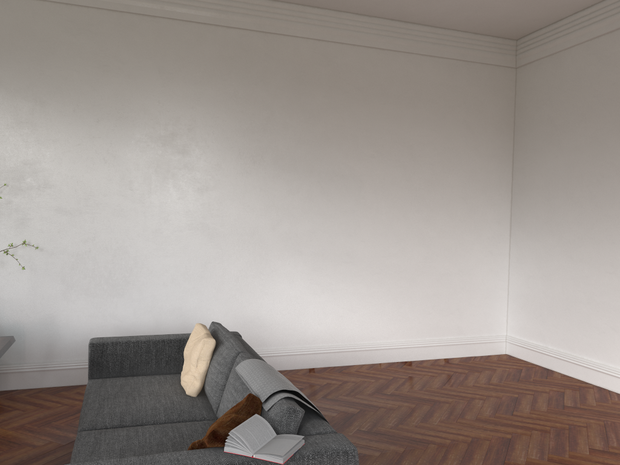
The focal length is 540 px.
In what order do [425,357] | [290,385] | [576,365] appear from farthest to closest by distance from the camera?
[425,357]
[576,365]
[290,385]

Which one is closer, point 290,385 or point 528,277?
point 290,385

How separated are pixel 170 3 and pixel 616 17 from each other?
4469 millimetres

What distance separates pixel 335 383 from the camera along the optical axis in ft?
18.0

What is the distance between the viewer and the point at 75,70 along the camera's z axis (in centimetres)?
514

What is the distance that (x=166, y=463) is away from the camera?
7.07 feet

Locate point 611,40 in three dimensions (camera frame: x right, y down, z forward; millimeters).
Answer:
(3087, -2080, 5490)

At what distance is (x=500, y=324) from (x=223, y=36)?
4814 millimetres

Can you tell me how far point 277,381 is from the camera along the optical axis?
281 cm

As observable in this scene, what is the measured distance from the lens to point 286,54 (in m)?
5.82

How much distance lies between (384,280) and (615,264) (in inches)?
94.3

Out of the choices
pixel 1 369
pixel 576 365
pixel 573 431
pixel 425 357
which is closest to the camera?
pixel 573 431

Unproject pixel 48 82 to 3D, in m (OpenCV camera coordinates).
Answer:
(-2.46, -1.53, 5.06)

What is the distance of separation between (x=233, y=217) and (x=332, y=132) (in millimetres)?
1470

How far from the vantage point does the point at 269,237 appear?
5842 mm

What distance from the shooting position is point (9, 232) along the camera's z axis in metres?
5.01

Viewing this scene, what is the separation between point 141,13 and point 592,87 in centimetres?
472

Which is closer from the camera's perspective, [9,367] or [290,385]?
[290,385]

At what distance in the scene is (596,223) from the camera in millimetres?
5653

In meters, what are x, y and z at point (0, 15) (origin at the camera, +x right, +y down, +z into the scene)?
(-2.83, -2.09, 4.91)

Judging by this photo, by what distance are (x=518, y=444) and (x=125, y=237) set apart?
13.1 feet

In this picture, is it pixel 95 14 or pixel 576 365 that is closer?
pixel 95 14

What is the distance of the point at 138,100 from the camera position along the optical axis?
5.34 meters
